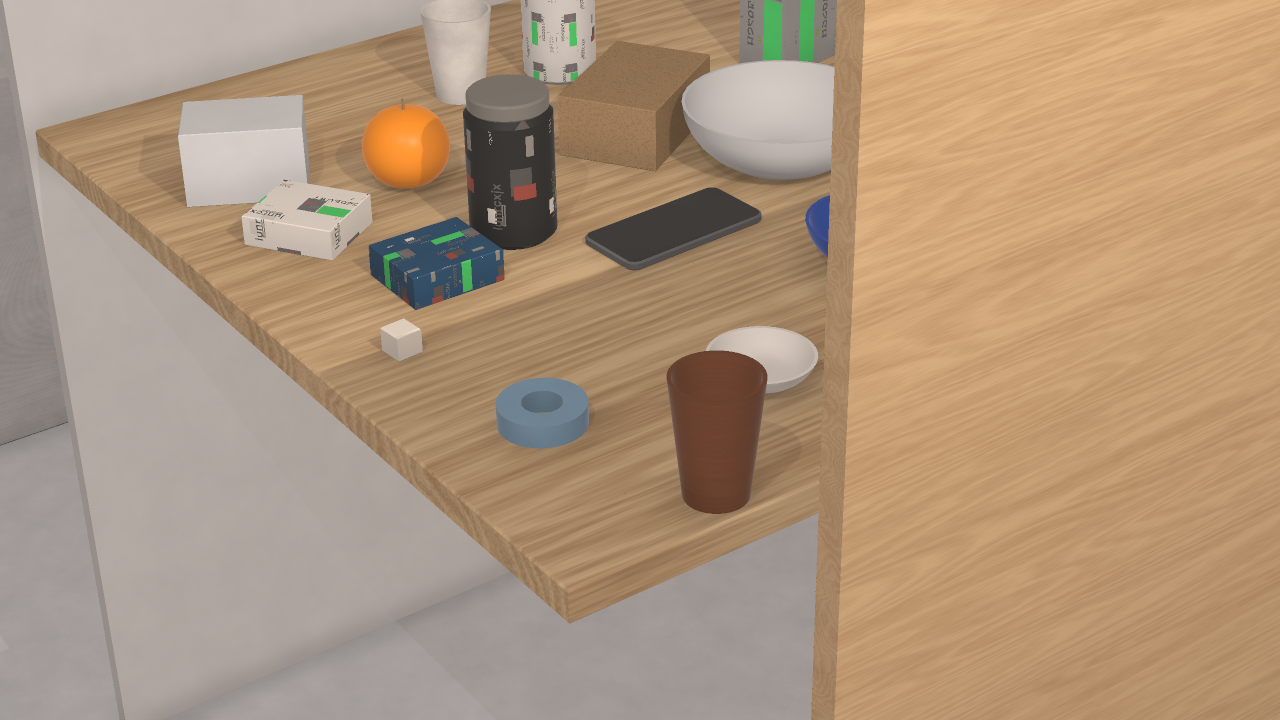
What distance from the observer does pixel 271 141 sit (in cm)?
197.7

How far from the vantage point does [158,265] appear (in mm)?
2294

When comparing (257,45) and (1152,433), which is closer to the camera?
(1152,433)

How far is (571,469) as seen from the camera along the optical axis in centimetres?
162.9

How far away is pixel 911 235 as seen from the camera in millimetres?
1117

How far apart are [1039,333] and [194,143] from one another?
0.990 meters

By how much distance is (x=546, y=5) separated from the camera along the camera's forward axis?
2.177 m

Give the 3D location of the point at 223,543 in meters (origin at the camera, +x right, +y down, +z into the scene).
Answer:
(-0.470, 0.207, 2.498)

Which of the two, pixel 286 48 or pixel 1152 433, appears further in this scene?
pixel 286 48

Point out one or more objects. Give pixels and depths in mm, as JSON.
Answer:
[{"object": "block", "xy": [401, 340], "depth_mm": 1755}, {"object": "bowl", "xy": [773, 352], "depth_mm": 1756}]

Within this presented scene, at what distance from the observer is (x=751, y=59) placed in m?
2.247

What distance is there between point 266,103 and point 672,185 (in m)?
0.378

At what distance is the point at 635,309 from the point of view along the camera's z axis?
1.832 meters

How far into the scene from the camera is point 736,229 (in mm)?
1945

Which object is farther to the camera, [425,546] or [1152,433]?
[425,546]

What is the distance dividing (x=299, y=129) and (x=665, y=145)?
0.339 metres

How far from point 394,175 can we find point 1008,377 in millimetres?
904

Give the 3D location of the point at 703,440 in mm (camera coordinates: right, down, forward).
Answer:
(44, 56, 1540)
